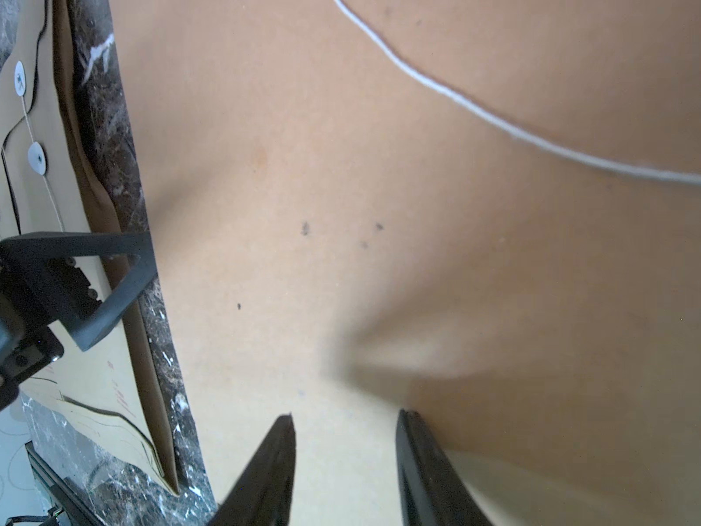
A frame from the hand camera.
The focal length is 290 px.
Between the spot at (202, 193) and the spot at (377, 75), the more distant from the lens is the spot at (202, 193).
Seen from the camera, of the spot at (465, 411) and the spot at (109, 204) the further one is the spot at (109, 204).
From the lens, the spot at (356, 131) is about 0.09 m away.
Between the spot at (190, 303) and the spot at (112, 500), the one that lies farther from the camera is the spot at (112, 500).
